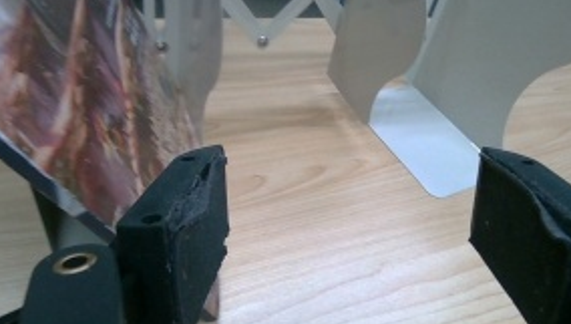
Prompt: Guess how far the book at pixel (35, 53) is from the lens. Use centimetres. Answer in JSON.
Response: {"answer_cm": 15.4}

Prompt: what's the real distance pixel (515, 69) to the book at pixel (35, 53)
Use centimetres. Answer in JSON.
Response: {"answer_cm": 32.9}

Prompt: What's nearer the camera in this picture, pixel (370, 39) or pixel (421, 103)? Answer in JSON.
Response: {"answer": "pixel (370, 39)"}

Prompt: From the viewpoint of this shot, is pixel (515, 69) under 63 centimeters away? Answer in JSON.
Response: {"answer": true}

Prompt: Looking at this photo, would you say pixel (155, 43) is nearer to the camera than pixel (69, 157)? Answer in JSON.
Response: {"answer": false}

